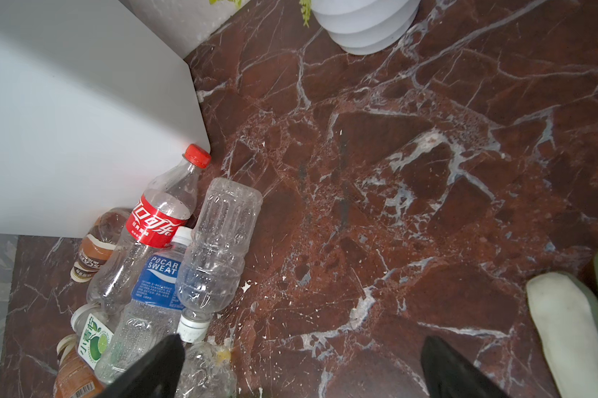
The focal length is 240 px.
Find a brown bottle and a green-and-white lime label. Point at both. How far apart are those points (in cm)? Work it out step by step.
Brown bottle: pixel (98, 244), depth ≈ 33.5 cm
Green-and-white lime label: pixel (96, 338), depth ≈ 32.6 cm
Gap in the image plane ≈ 11.7 cm
Depth gap = 33.5 - 32.6 = 0.9 cm
Total distance = √(gap in the image plane² + depth gap²) = √(11.7² + 0.9²) = 11.7 cm
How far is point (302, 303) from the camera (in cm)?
24.8
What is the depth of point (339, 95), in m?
0.275
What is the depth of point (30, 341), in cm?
49.9
